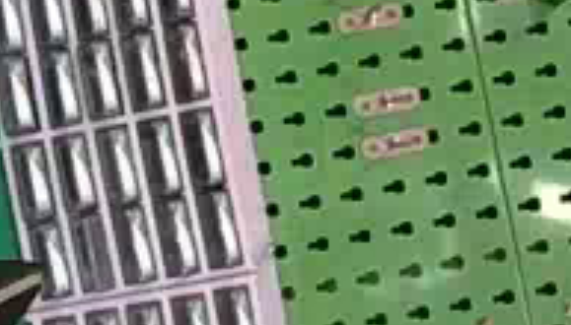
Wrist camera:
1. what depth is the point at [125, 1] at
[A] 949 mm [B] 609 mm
B
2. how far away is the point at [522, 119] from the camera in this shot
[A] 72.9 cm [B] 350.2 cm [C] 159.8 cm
A
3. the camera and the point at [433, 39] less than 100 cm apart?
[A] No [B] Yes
B
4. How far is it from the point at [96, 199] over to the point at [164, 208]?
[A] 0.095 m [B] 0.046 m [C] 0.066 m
C
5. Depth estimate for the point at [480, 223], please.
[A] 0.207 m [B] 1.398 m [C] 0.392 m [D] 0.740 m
D
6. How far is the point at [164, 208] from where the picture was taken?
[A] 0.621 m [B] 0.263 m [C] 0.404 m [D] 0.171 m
A
